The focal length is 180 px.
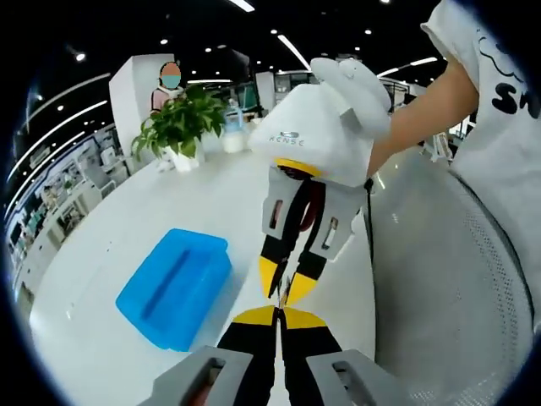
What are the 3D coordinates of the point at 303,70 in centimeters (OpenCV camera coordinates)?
(77.8, -502.6, 446.1)

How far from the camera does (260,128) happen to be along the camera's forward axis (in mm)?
84

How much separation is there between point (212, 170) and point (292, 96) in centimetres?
58.6

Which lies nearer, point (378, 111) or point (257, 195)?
point (378, 111)

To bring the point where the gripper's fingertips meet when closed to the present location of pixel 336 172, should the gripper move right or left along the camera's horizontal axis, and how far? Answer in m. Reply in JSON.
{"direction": "right", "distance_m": 0.026}

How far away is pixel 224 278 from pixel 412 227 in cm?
31.3

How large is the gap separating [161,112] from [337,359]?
0.739 meters

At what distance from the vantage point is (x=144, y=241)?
1.071 ft

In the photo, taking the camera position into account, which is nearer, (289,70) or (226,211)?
(226,211)

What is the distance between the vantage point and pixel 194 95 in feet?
1.597

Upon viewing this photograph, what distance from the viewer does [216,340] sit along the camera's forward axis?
175mm

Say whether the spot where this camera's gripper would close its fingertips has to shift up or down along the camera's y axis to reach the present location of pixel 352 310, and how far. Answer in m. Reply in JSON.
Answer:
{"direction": "down", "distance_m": 0.059}

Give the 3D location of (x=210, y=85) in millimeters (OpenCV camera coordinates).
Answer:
(-2100, -4021, 3930)

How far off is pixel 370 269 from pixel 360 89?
244mm

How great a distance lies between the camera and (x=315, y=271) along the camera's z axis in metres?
0.149

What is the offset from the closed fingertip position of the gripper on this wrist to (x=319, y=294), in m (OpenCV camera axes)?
(0.048, 0.042, 0.104)

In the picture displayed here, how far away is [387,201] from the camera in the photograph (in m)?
0.294

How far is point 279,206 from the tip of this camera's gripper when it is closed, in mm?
82

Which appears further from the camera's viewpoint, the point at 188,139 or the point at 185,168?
the point at 185,168

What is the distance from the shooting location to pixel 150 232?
350 mm

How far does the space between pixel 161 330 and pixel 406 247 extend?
39.7cm

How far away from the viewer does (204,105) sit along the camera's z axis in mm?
507

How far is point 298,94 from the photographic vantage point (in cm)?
7.4

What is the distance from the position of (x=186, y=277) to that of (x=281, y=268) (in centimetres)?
17.9

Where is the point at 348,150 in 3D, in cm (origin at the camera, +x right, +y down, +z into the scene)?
(3.4, -3.5, 8.0)

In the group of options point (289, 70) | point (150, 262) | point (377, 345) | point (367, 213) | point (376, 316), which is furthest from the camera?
point (289, 70)

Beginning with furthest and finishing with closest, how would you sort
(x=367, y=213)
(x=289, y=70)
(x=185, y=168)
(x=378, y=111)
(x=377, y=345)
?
(x=289, y=70) → (x=185, y=168) → (x=367, y=213) → (x=377, y=345) → (x=378, y=111)
